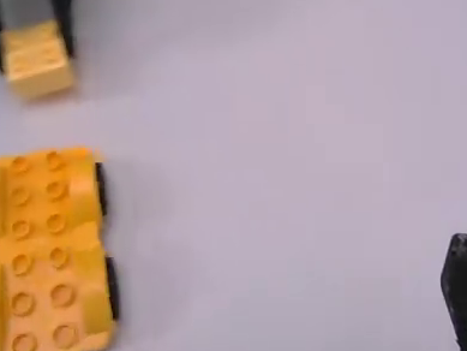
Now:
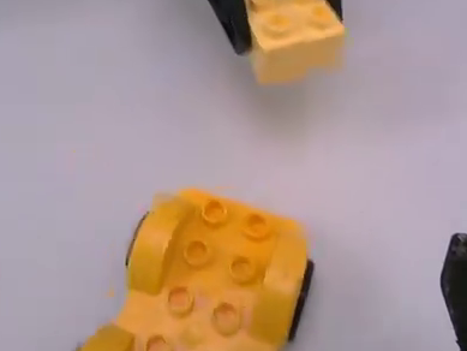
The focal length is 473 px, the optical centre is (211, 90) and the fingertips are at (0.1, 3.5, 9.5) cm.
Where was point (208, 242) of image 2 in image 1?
[24, 185]
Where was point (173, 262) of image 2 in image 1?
[7, 208]
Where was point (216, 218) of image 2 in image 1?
[23, 166]
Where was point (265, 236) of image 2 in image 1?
[62, 163]
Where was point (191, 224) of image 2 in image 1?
[12, 177]
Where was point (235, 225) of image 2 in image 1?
[38, 166]
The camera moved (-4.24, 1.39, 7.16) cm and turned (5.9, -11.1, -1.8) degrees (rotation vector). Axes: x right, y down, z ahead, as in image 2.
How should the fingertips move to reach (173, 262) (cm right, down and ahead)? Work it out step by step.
Match in image 1: (7, 208)
Lens distortion: small
With the camera's turn undone = (7, 208) rotated by (-5.9, 11.1, 1.8) degrees = (100, 247)
Shift in x = 100 - 173 = -73 px
Pixels from centre = 100 - 211 = -111 px
Depth = (focal length * move right - pixels from centre * move ahead) / shift = (473 * (-4.24) - (-111) * 7.16) / (-73) = (-2005.52 - (-794.76)) / (-73) = -1210.76 / (-73) = 16.6 cm
Right of the camera = (x - centre x) * depth / focal length = (173 - 211) * 16.6 / 473 = -1.3 cm
Down from the camera = (y - centre y) * depth / focal length = (262 - 90) * 16.6 / 473 = 6.0 cm
From the fingertips = (right, down, depth) - fingertips = (-1.3, 6.0, 16.6) - (0.1, 3.5, 9.5) = (-1.4, 2.5, 7.1) cm
Would closing now pinch that exact spot? no
